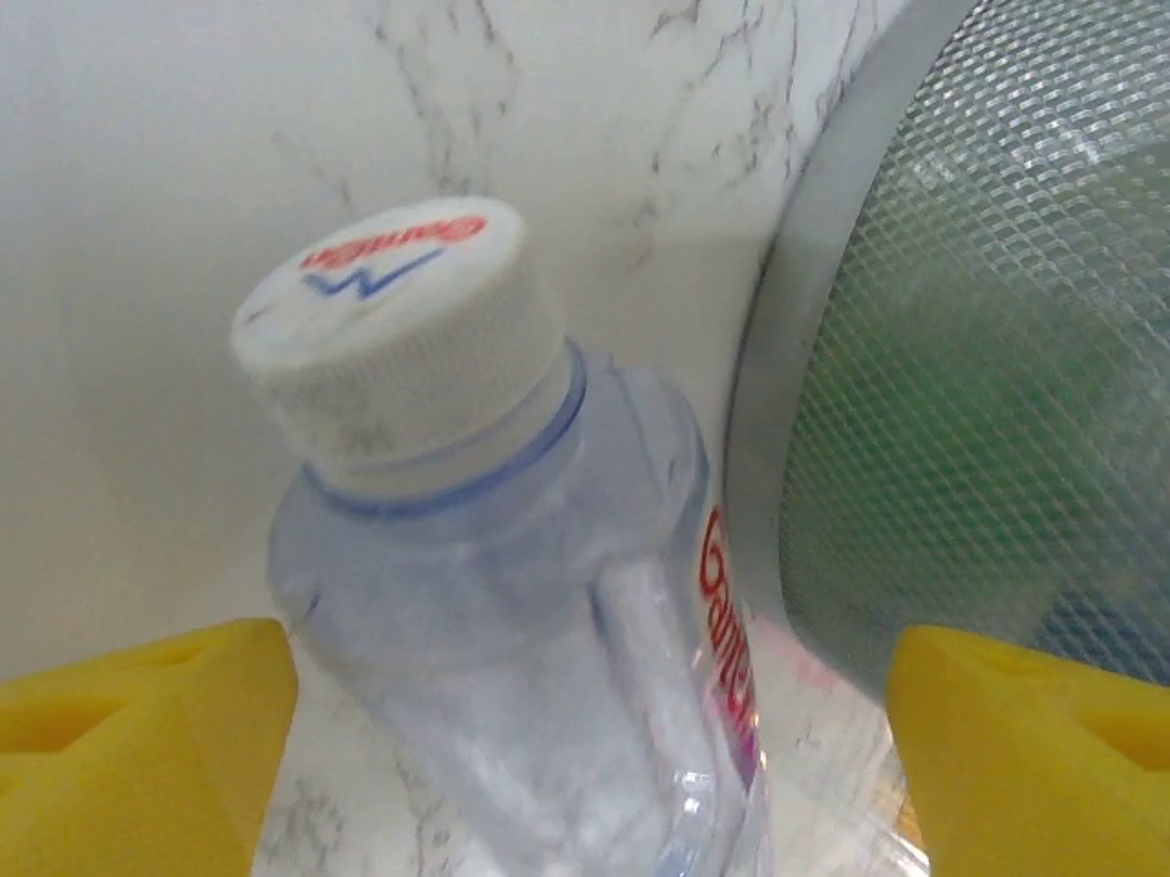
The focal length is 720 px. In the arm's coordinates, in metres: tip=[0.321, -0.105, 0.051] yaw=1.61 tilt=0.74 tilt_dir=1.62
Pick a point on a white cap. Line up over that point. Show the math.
White cap: at (404, 320)
Where the gripper would land: (589, 658)
Offset right in the picture ≈ -0.018 m
Offset up in the picture ≈ 0.051 m
Picture right, in the arm's axes = (cos(yaw), sin(yaw)) = (cos(1.61), sin(1.61)) = (-0.039, 0.999)
Picture up, in the arm's axes = (-sin(yaw), cos(yaw)) = (-0.999, -0.039)
Move = offset right × picture right + offset up × picture up = -0.018 × (-0.039, 0.999) + 0.051 × (-0.999, -0.039) = (-0.050, -0.020) m
Target = tip + move = (0.321, -0.105) + (-0.050, -0.020) = (0.271, -0.125) m
Length of the move = √((-0.050)² + (-0.020)²) = 0.054 m
Lined up before moving (within 0.02 m)? 0.054 ≥ 0.02, so no
